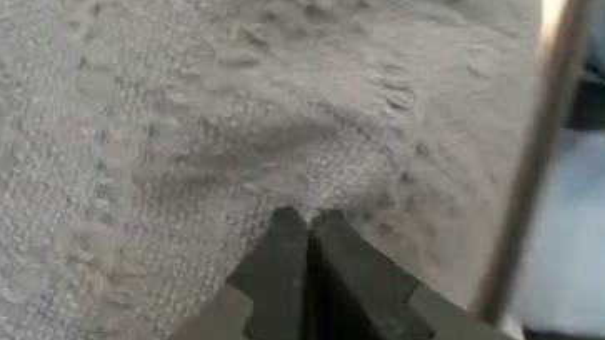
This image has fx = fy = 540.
1. What is the distance between the surface at <360, 119> and the surface at <344, 327>, measured point to point? (in inches)
1.8 in
2. What is the depth value of the surface at <215, 269>? (in inches)
4.3 in
3. Which has more distance from the camera: the surface at <344, 327> or the surface at <167, 272>?
The surface at <167, 272>
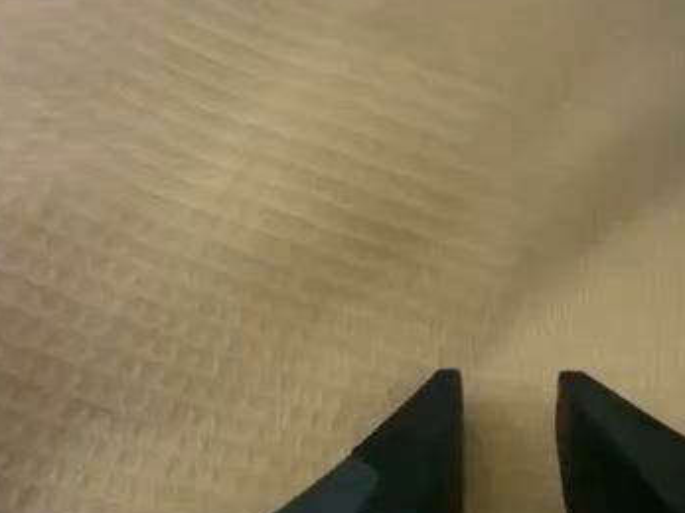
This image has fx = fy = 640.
4. What is the distance between the surface at <218, 32> and the surface at <612, 111>, measured point to point? (in inches)
4.8 in
5. What is the depth value of the surface at <612, 111>? (in inches)
7.8 in
6. Which has more distance from the camera: the surface at <352, 239> or the surface at <364, 500>?
The surface at <352, 239>
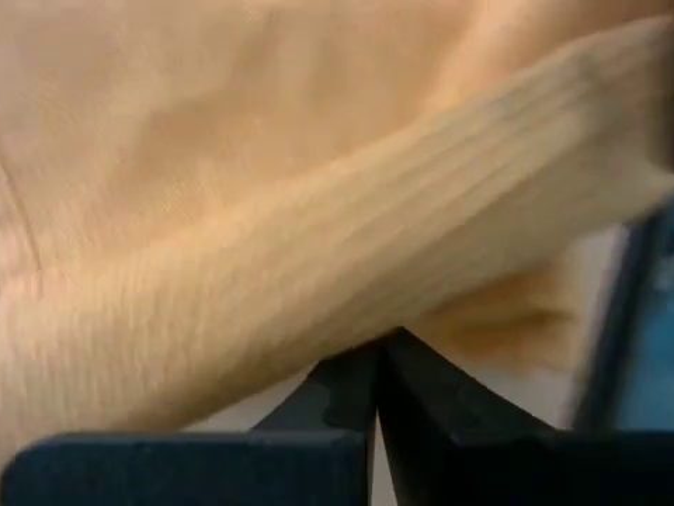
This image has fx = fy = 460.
7. What is the distance between the surface at <125, 110> and the surface at <153, 398>, measured point to point? (in inches)
4.0 in
8. What is the depth value of the surface at <125, 110>? (in inches)
6.2 in
9. Which has more distance from the camera: the surface at <597, 252> or the surface at <47, 83>?
The surface at <597, 252>
